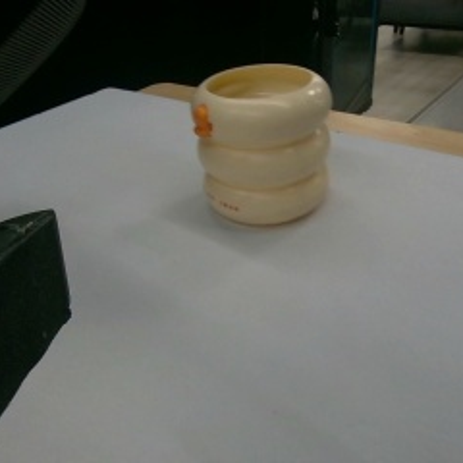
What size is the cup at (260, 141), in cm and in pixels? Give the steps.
Actual size ~ 12.7 cm
Opposite edges: (260, 64), (260, 224)
Size in pixels = 224 - 64 = 160 px
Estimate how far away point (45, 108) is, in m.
1.28
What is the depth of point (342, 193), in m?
0.36
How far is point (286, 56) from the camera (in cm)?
148.2
